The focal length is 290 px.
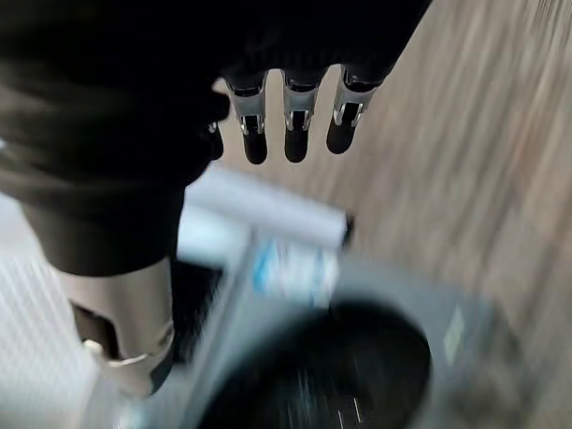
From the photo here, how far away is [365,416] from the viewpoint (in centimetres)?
49.8

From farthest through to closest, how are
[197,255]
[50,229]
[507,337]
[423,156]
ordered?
[423,156], [507,337], [197,255], [50,229]

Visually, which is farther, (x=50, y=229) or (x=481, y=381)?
(x=481, y=381)

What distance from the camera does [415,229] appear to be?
0.909m

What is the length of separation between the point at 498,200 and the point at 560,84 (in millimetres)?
296

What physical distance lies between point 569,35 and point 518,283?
0.612m

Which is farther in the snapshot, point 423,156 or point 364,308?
point 423,156

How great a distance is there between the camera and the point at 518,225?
70.7 cm

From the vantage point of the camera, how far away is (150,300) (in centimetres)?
7.5

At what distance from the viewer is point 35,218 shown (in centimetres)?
5.8

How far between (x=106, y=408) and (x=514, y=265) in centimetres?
81.8

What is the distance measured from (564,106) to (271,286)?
2.607ft

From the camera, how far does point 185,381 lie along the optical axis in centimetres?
37.3

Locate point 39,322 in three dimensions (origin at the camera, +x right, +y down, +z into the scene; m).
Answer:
(-0.326, 0.144, 0.367)

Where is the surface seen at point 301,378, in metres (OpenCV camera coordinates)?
(0.024, 0.254, 0.444)

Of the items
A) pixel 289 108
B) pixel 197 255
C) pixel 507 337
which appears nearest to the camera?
pixel 289 108

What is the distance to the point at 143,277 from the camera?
7.0cm

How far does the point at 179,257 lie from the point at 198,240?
0.031 m

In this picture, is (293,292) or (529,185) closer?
(293,292)

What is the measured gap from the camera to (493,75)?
2.901 ft

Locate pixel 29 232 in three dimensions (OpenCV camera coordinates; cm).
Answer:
(-32.3, 2.2, 35.4)

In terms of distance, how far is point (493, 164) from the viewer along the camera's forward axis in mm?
800

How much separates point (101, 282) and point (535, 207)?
86.9 centimetres
